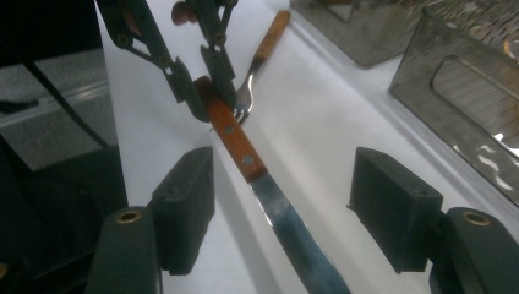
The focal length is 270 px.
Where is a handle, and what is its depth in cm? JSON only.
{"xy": [247, 161], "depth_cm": 14.7}
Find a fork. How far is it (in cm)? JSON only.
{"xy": [244, 93], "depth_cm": 25.2}
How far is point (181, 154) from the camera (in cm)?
21.4
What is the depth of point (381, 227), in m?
0.083
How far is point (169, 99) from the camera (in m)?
0.250
